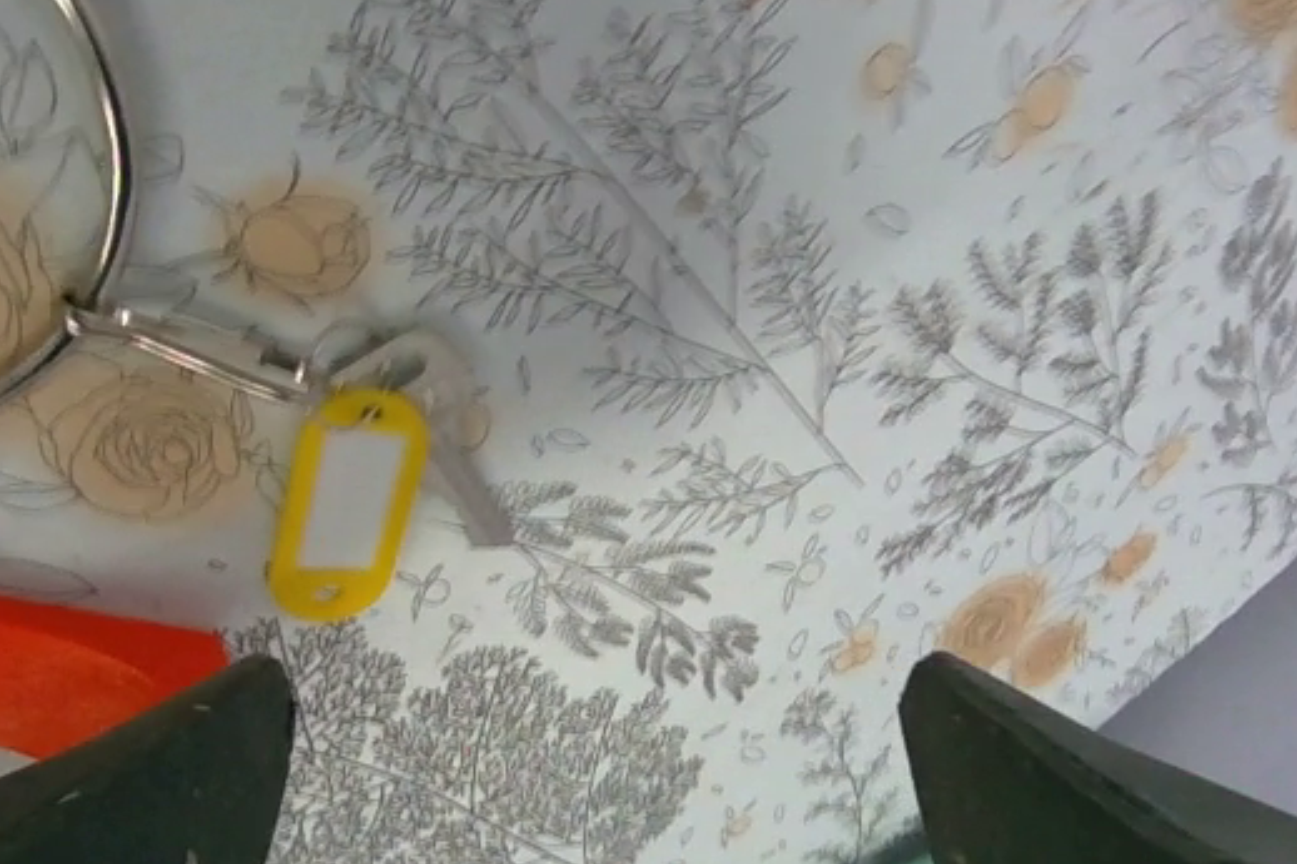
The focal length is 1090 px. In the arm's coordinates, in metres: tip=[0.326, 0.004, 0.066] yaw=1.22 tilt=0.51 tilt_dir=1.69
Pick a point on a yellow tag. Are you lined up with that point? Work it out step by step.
Yellow tag: at (366, 432)
Going straight down, the gripper lands at: (442, 451)
Offset right in the image ≈ -0.014 m
Offset up in the image ≈ 0.010 m
Image right, in the arm's axes = (cos(yaw), sin(yaw)) = (cos(1.22), sin(1.22)) = (0.344, 0.939)
Image up, in the arm's axes = (-sin(yaw), cos(yaw)) = (-0.939, 0.344)
Move = offset right × image right + offset up × image up = -0.014 × (0.344, 0.939) + 0.010 × (-0.939, 0.344) = (-0.014, -0.010) m
New position = tip + move = (0.326, 0.004) + (-0.014, -0.010) = (0.312, -0.006) m
Length of the move = √((-0.014)² + (-0.010)²) = 0.017 m
Lined up (within 0.02 m)? 0.017 < 0.02, so yes
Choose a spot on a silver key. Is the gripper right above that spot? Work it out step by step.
Silver key: at (409, 364)
Going straight down, the gripper lands at: (442, 451)
Offset right in the image ≈ -0.005 m
Offset up in the image ≈ 0.019 m
Image right, in the arm's axes = (cos(yaw), sin(yaw)) = (cos(1.22), sin(1.22)) = (0.344, 0.939)
Image up, in the arm's axes = (-sin(yaw), cos(yaw)) = (-0.939, 0.344)
Move = offset right × image right + offset up × image up = -0.005 × (0.344, 0.939) + 0.019 × (-0.939, 0.344) = (-0.020, 0.002) m
New position = tip + move = (0.326, 0.004) + (-0.020, 0.002) = (0.306, 0.006) m
Length of the move = √((-0.020)² + 0.002²) = 0.02010 m
Lined up (within 0.02 m)? 0.02010 ≥ 0.02, so no
